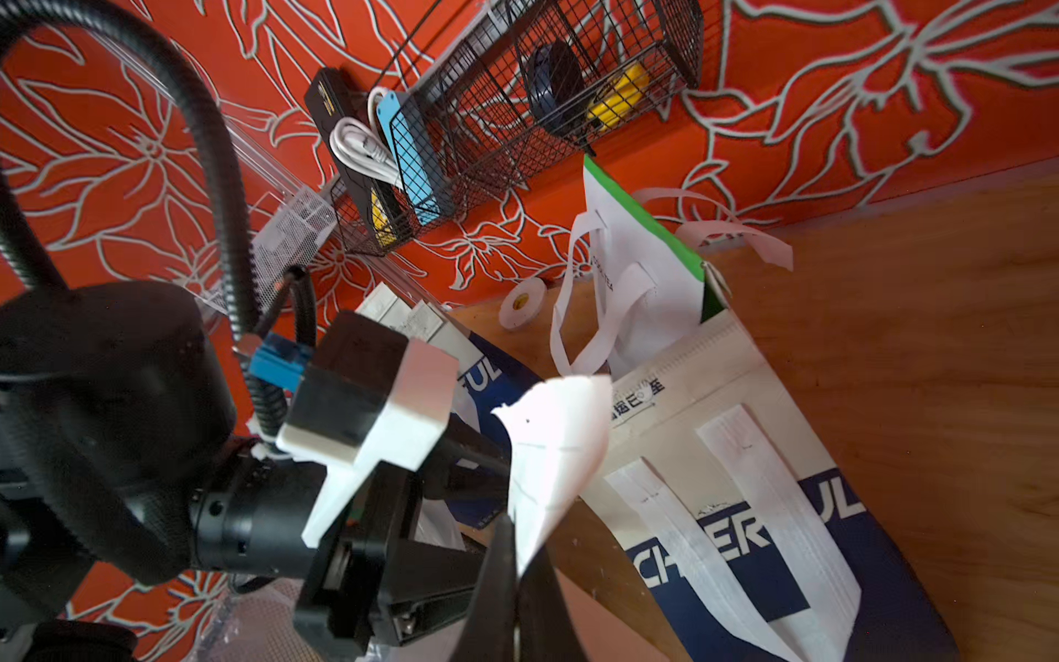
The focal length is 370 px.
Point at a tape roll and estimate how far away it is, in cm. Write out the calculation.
Pixel: (520, 307)
Edge pixels: (504, 327), (541, 280)
Apparent size = √((541 - 504)² + (327 - 280)²) = 60 px
Actual size ≈ 11.9 cm
Depth = focal length · actual size / apparent size = 370 · 11.9 / 60 = 73.4 cm
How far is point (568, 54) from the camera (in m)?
0.35
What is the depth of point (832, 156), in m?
0.42
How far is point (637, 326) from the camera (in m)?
0.27
